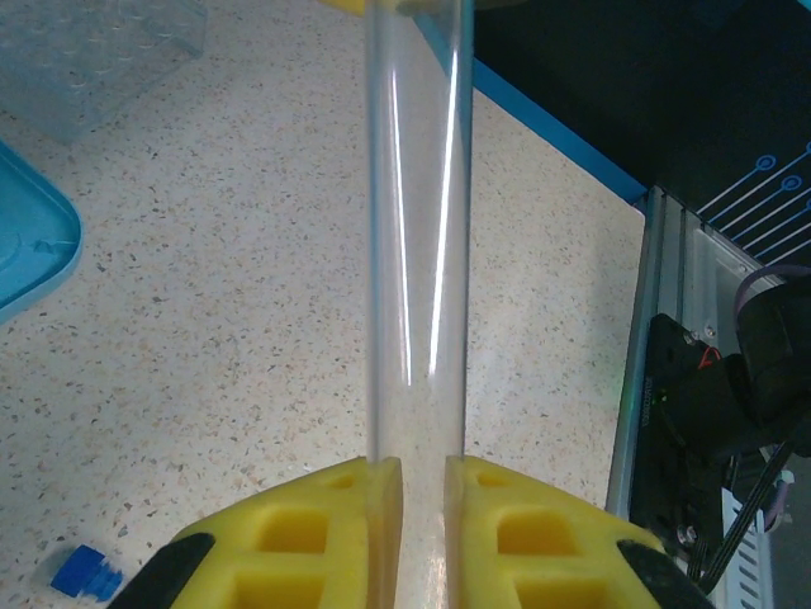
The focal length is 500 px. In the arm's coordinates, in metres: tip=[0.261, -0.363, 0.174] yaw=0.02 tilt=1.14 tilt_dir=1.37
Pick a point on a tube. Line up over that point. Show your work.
Tube: pixel (418, 41)
Going straight down, the gripper lands at: (251, 576)
Error right in the image ≈ -0.028 m (measured parallel to the ground, though from here the point appears right of the landing spot)
Error up in the image ≈ 0.033 m
Image right, in the arm's axes = (cos(yaw), sin(yaw)) = (cos(0.02), sin(0.02)) = (1.000, 0.020)
Image up, in the arm's axes = (-sin(yaw), cos(yaw)) = (-0.020, 1.000)
Move = error right · image right + error up · image up = -0.028 · (1.000, 0.020) + 0.033 · (-0.020, 1.000) = (-0.029, 0.032) m
Goal = tip + move = (0.261, -0.363) + (-0.029, 0.032) = (0.232, -0.331) m
Length of the move = √((-0.029)² + 0.032²) = 0.043 m
Lined up before moving (within 0.02 m)? 0.043 ≥ 0.02, so no
